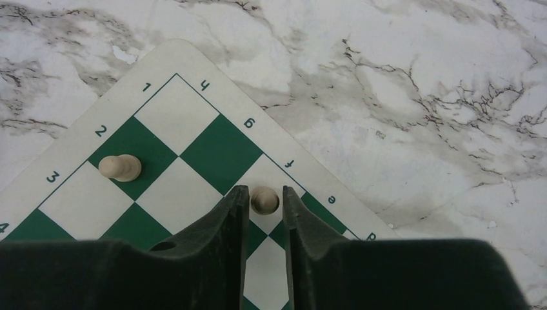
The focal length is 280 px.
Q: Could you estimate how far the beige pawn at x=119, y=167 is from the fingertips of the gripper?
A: approximately 3.0 inches
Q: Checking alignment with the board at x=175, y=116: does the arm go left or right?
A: left
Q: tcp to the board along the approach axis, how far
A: approximately 2.0 inches
